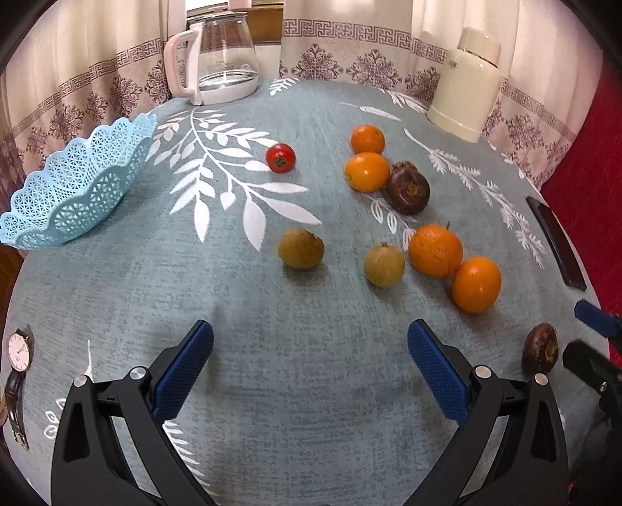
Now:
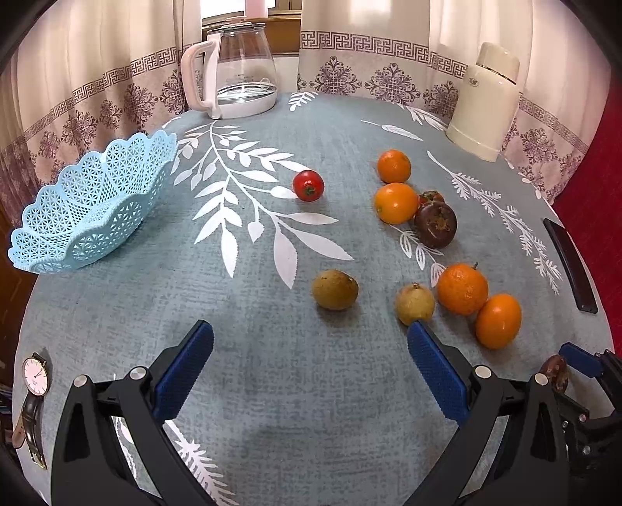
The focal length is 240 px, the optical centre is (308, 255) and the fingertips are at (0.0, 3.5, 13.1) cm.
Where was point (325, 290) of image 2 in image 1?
[289, 247]
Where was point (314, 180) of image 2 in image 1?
[286, 152]
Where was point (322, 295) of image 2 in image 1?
[286, 253]
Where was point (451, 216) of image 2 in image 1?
[423, 182]
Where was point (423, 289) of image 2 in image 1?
[392, 247]
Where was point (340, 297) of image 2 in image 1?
[305, 255]
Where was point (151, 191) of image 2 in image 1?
[129, 164]
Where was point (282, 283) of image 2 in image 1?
[250, 246]
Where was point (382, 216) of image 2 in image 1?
[353, 184]
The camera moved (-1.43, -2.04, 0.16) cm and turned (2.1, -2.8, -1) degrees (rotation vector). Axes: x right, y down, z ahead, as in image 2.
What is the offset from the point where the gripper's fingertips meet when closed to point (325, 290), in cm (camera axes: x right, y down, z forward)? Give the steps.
In image 1: (289, 247)
Lens distortion: small
Without the rotation = (289, 247) rotated by (-2.1, 2.8, 1) degrees = (301, 256)
Disparity in y = 256 - 290 = -34 px
Pixels from centre = 256 - 255 = 1 px
Depth = (focal length * move down - pixels from centre * move ahead) / disparity = (240 * (-2.04) - 1 * 0.16) / (-34) = (-489.6 - 0.16) / (-34) = -489.76 / (-34) = 14.4 cm
Right of the camera = (x - centre x) * depth / focal length = (325 - 308) * 14.4 / 240 = 1.0 cm
Down from the camera = (y - centre y) * depth / focal length = (290 - 255) * 14.4 / 240 = 2.1 cm
From the fingertips = (right, down, depth) - fingertips = (1.0, 2.1, 14.4) - (0.0, 3.5, 13.1) = (1.0, -1.4, 1.3) cm
Is that point where the fingertips would close? no
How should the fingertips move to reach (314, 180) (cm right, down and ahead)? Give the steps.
In image 1: (286, 152)
Lens distortion: too large to triangulate
Depth by eye ~ 20.8 cm
Right of the camera = (x - centre x) * depth / focal length = (314 - 308) * 20.8 / 240 = 0.5 cm
Down from the camera = (y - centre y) * depth / focal length = (180 - 255) * 20.8 / 240 = -6.5 cm
From the fingertips = (right, down, depth) - fingertips = (0.5, -6.5, 20.8) - (0.0, 3.5, 13.1) = (0.5, -10.0, 7.7) cm
Is that point where the fingertips would close? no
